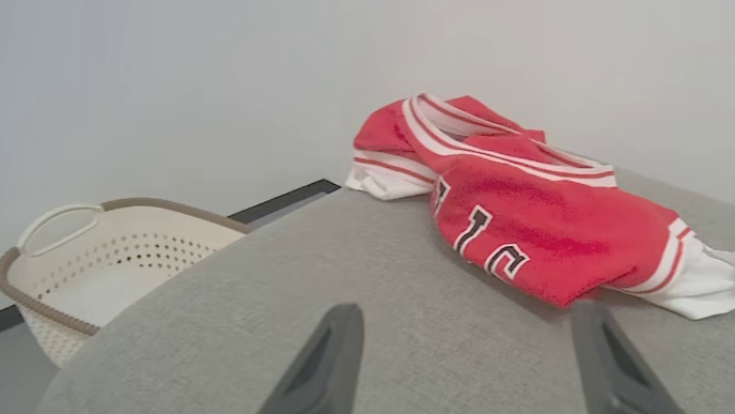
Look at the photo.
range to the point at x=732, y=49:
58.9 centimeters
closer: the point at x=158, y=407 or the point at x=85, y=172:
the point at x=158, y=407
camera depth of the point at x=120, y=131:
89.2 centimeters
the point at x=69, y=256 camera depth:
88.3 centimeters
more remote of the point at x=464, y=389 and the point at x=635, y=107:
the point at x=635, y=107
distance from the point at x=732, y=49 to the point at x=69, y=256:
97.7 centimeters
